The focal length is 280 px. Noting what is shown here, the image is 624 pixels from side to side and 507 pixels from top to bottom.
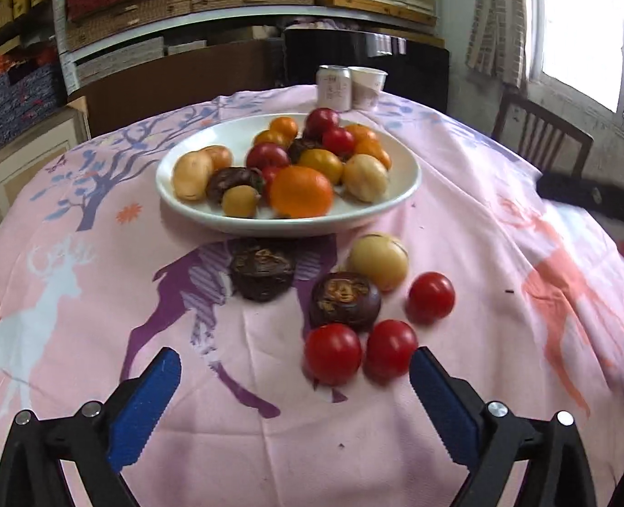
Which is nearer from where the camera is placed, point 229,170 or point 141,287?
point 141,287

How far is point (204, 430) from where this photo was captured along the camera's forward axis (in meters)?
0.113

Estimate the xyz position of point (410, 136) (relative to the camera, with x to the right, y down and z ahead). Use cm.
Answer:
(15.7, -18.6, 39.9)

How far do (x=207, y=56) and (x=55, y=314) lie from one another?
1171 millimetres

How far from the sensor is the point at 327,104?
18.83 inches

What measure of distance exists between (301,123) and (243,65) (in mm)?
937

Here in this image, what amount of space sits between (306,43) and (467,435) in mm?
3007

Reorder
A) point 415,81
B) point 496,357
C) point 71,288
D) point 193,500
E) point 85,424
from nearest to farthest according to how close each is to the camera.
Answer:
point 85,424, point 193,500, point 496,357, point 71,288, point 415,81

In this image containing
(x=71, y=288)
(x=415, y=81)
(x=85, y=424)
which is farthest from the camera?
(x=415, y=81)

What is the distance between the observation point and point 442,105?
1.365 meters

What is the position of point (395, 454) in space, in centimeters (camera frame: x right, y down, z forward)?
(4.2, 9.6, 10.6)

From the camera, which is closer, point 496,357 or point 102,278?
point 496,357

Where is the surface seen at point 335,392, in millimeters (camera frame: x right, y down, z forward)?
(13, 71, 133)

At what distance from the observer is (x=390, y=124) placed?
0.432 metres

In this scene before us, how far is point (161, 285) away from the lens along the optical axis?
0.588 feet

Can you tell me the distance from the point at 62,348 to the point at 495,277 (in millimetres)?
332

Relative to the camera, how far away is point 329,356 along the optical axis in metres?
0.126

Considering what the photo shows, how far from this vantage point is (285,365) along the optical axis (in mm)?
144

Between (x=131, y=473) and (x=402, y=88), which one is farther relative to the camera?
(x=402, y=88)

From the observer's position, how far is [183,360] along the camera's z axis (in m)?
0.141

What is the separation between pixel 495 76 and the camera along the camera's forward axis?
1008 millimetres

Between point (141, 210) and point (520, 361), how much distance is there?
0.347 meters

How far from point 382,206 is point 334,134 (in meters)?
0.115
